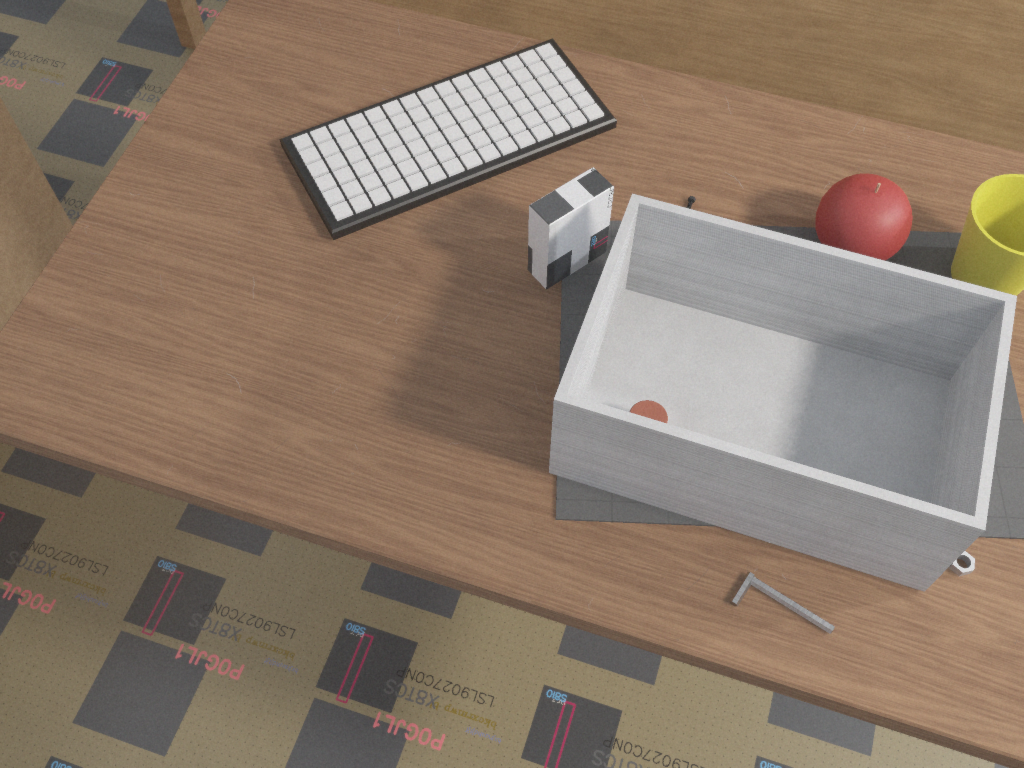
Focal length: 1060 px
Question: Depth of the nut located at (967, 560) from the viewer?
Answer: About 32.1 inches from the camera.

Question: Estimate depth: the hex key located at (779, 598).
Answer: I'd say 31.5 inches.

Question: Distance from the keyboard located at (444, 137) to the box located at (569, 227)?
Answer: About 8.0 inches apart.

Question: Please compute the straight-line distance between the hex key located at (779, 598) and the nut located at (967, 560).
Answer: They're about 6.0 inches apart.

Question: How far away from the viewer does the keyboard located at (444, 137) sit?
Answer: It's about 40.3 inches away.

Question: Of point (799, 232) and point (19, 730), which lies nearer to the camera?
Answer: Point (799, 232) is the nearer one.

Question: camera to the box located at (569, 227) distance pls
Answer: The box located at (569, 227) sits about 35.1 inches away.

Question: closer one? point (1011, 120) / point (975, 377)
Answer: point (975, 377)

